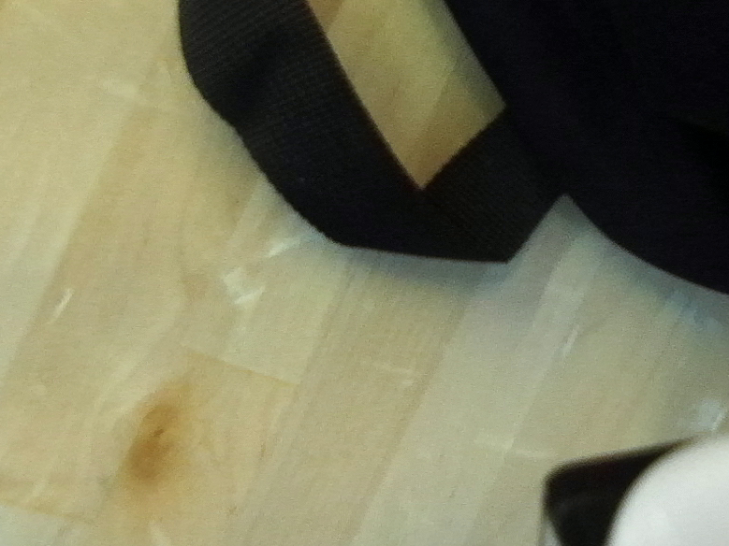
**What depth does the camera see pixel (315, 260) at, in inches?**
8.5 inches

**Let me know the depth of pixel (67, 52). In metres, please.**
0.192 metres

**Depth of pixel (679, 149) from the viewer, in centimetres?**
20.1 centimetres

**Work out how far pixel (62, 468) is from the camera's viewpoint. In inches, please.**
8.5 inches

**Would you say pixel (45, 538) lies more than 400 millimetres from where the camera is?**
No

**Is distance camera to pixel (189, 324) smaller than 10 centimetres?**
No

